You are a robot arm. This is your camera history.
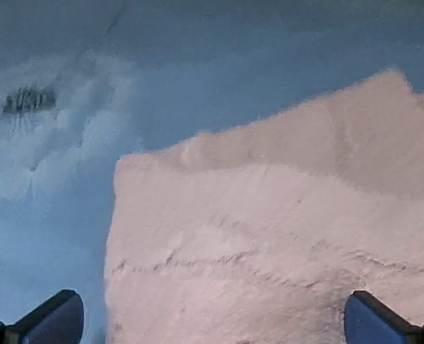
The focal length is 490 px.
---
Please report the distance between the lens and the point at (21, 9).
51.6 centimetres

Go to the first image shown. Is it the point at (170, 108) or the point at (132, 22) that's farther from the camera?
the point at (132, 22)

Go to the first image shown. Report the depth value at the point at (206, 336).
14.2 centimetres

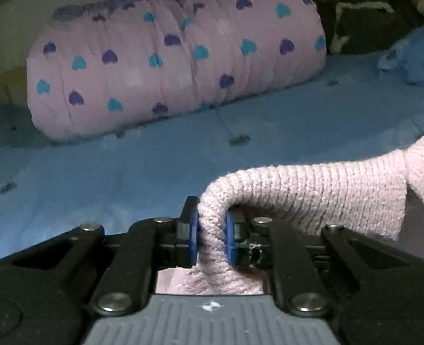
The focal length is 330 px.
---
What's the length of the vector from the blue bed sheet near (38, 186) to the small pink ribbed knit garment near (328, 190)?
73.7 centimetres

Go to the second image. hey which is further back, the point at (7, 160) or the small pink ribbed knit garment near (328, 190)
the point at (7, 160)

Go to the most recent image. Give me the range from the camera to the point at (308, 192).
13.8 centimetres

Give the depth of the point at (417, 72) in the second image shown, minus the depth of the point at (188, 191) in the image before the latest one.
48.1 centimetres

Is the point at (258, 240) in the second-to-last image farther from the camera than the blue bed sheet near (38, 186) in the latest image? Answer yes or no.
no

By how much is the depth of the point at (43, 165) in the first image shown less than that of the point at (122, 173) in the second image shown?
41.0 centimetres

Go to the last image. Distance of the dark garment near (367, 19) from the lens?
103.3 centimetres

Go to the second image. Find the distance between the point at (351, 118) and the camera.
63.9 centimetres

